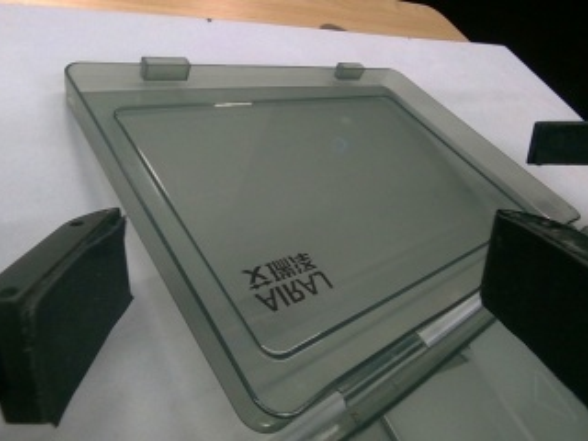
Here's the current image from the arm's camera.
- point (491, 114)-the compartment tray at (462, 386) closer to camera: compartment tray at (462, 386)
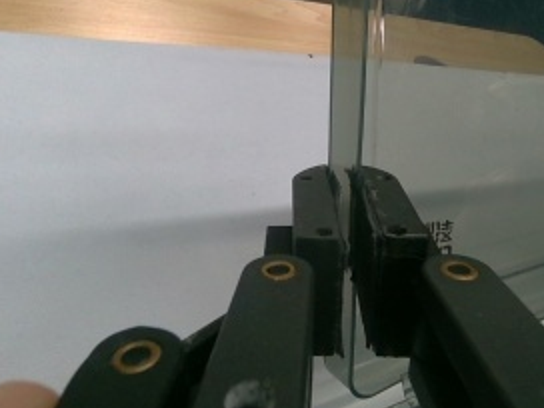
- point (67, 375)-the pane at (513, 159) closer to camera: point (67, 375)
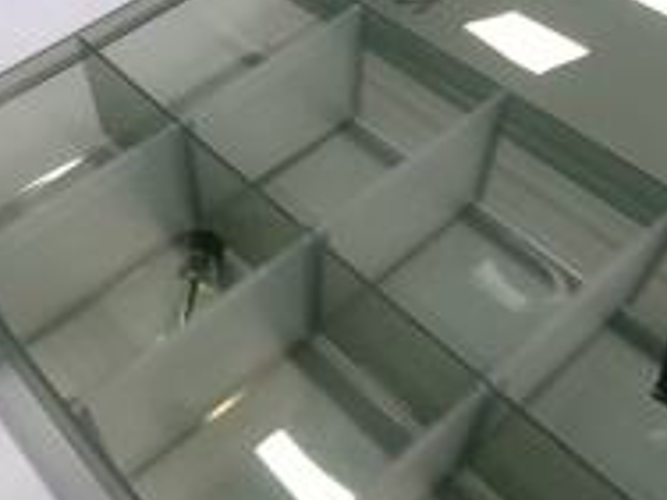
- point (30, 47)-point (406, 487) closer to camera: point (406, 487)
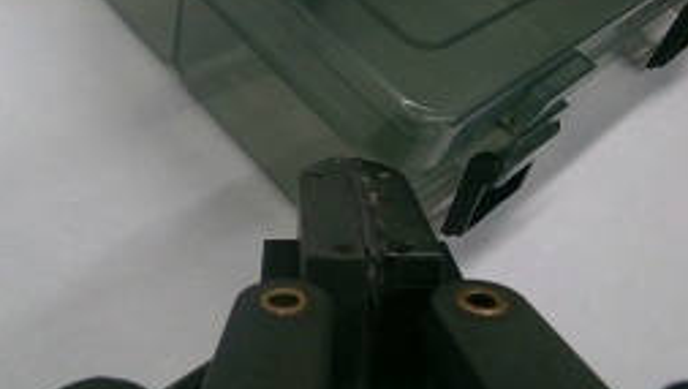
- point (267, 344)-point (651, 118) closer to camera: point (267, 344)
